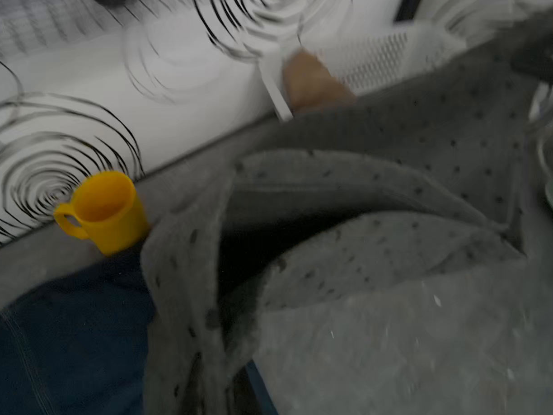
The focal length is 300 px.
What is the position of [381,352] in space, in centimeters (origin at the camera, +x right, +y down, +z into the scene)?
(11.6, 15.8, 39.7)

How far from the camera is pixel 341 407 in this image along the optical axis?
361 mm

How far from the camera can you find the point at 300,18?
502 mm

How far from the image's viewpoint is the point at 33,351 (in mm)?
327

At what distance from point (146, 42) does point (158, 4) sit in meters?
0.046

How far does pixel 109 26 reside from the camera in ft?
1.061

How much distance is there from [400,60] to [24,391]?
803 millimetres

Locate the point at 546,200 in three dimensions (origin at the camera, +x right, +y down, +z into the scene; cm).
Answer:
(39.9, -1.2, 55.3)

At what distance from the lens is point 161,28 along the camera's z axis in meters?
0.365

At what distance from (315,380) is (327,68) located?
1.574ft

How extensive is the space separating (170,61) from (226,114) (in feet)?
0.491

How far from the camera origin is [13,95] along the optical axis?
30.4 cm

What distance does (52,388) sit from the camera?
313 mm

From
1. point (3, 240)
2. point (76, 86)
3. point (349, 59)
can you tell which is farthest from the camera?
point (349, 59)

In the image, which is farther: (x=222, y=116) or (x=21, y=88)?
(x=222, y=116)

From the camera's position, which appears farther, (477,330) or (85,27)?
(477,330)

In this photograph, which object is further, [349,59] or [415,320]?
[349,59]

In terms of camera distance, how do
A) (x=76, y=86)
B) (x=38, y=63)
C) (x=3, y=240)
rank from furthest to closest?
(x=3, y=240)
(x=76, y=86)
(x=38, y=63)

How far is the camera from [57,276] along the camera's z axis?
385 mm

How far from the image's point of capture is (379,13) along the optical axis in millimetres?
619

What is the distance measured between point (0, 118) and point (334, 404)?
502 mm

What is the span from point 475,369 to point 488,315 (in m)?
0.069

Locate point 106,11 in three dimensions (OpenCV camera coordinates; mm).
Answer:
(-197, -214, 310)
